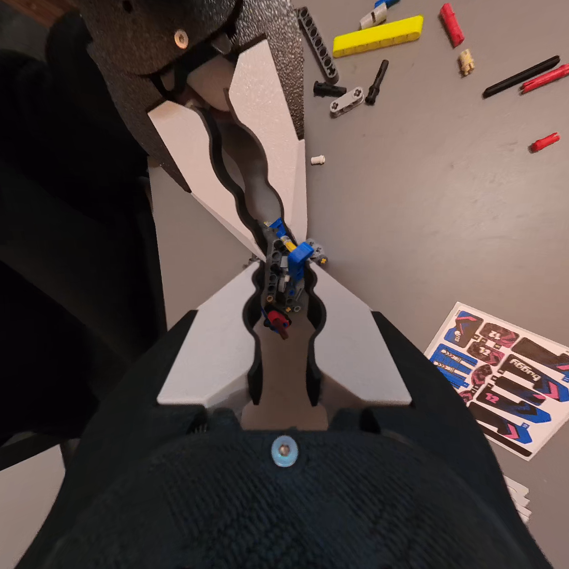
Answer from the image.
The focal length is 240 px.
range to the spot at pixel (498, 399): 6.4 in.
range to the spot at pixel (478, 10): 5.5 in.
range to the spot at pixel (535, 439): 6.2 in.
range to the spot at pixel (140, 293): 11.7 in.
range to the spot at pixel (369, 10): 6.3 in.
